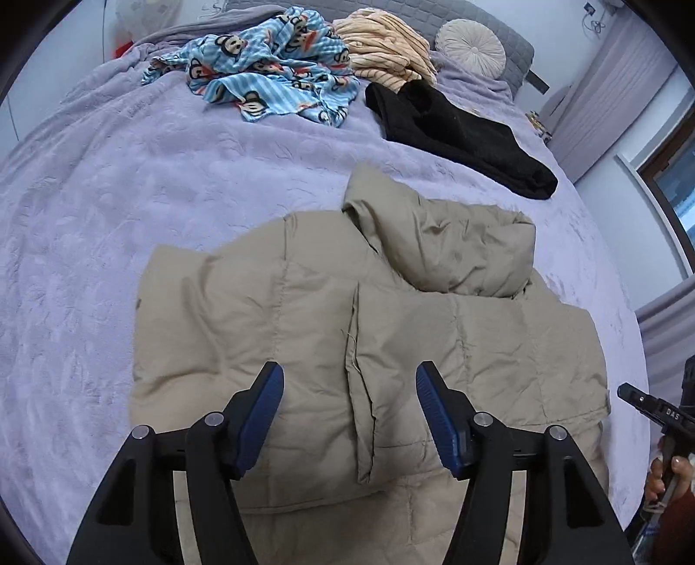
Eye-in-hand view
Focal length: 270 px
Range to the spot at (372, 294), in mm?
198
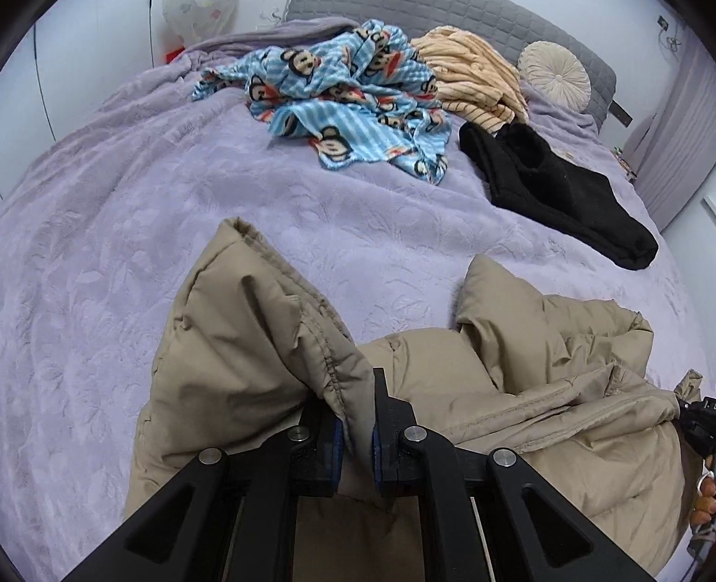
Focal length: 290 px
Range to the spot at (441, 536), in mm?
40
